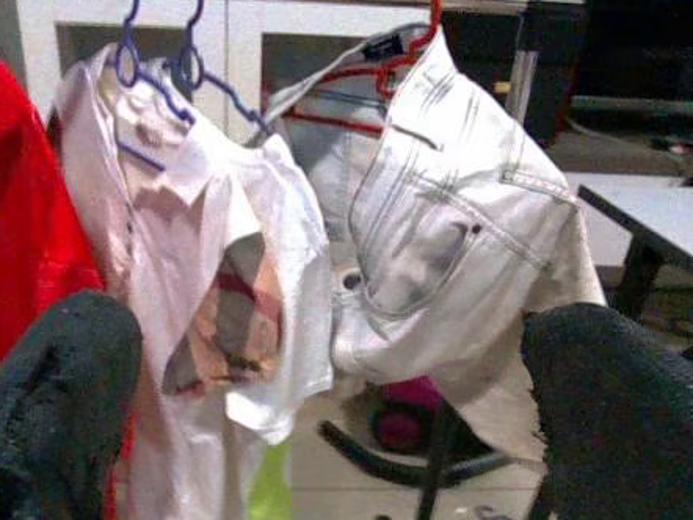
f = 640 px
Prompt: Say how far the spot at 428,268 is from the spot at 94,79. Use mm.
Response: 351 millimetres

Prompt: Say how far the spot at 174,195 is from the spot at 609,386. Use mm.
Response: 478 millimetres

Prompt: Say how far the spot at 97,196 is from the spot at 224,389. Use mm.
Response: 217 millimetres

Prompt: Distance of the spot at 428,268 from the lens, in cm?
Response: 55.2 centimetres

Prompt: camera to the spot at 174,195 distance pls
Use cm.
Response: 52.1 centimetres

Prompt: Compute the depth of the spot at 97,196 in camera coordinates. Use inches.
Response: 22.8 inches

